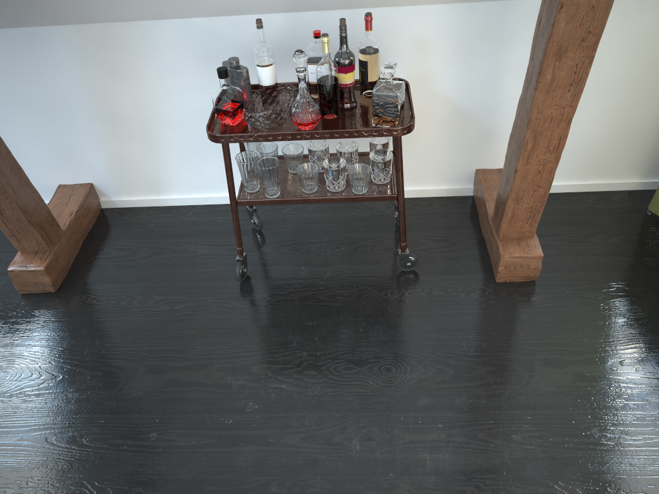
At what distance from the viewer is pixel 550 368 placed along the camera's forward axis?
82.1 inches

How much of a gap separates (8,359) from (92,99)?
3.87ft

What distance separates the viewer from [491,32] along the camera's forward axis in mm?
2332

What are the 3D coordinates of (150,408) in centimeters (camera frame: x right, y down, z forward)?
(-65, 59, 207)

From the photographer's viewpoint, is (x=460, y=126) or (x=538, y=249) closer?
(x=538, y=249)

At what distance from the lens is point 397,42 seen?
237 cm

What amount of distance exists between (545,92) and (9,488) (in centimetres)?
217

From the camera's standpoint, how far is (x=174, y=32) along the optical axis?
237 centimetres

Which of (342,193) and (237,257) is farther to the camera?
(237,257)

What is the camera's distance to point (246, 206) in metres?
2.74

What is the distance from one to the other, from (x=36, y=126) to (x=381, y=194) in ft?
5.53

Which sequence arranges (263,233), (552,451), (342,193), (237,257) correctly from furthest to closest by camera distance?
(263,233) → (237,257) → (342,193) → (552,451)

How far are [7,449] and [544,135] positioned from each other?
7.09 feet

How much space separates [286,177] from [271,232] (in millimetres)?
438

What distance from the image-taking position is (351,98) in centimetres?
215

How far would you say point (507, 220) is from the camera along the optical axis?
7.58 feet

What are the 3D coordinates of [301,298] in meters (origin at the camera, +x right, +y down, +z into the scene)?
(-0.12, 0.22, 2.43)

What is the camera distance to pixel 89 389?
2.15 m

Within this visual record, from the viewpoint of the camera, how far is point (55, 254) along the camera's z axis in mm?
2534

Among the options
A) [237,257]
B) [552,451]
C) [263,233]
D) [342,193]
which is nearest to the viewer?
[552,451]

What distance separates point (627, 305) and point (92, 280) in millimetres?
2290

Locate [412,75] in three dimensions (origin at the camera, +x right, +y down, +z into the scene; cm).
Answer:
(36, -74, 247)
